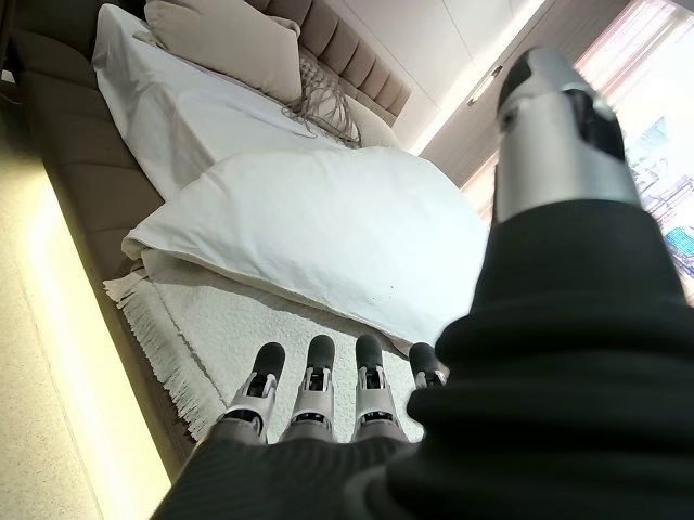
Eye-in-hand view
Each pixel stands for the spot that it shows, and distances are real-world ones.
Distance (the spot at <234, 40>, the spot at <222, 126>) = 50 centimetres
the spot at <306, 143> depth (from camera) = 110 centimetres
depth reading for the spot at <73, 225> = 60 centimetres
far object the spot at <328, 67> vs the spot at <127, 482> = the spot at <328, 67>
the spot at <234, 40> z distance from camera = 107 centimetres
lens-to-spot at <222, 126> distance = 79 centimetres
